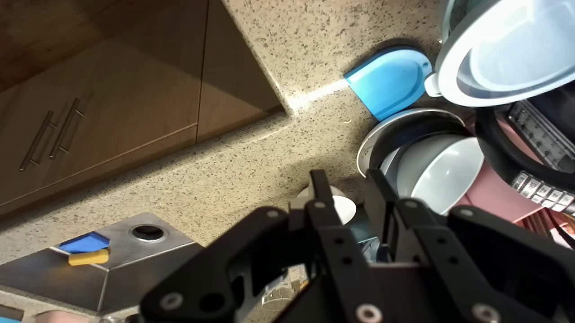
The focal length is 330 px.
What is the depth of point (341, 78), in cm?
45.7
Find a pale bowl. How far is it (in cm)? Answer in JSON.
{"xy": [449, 174], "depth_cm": 51.5}
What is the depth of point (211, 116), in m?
0.622
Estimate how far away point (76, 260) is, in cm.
99.6
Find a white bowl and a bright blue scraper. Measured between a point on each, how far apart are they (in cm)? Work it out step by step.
White bowl: at (345, 209), depth ≈ 60.4 cm
Bright blue scraper: at (390, 82), depth ≈ 45.9 cm
Offset across the image ≈ 20.1 cm
Depth offset = 60.4 − 45.9 = 14.5 cm
Distance = √(offset across the image² + depth offset²) = √(20.1² + 14.5²) = 24.8 cm
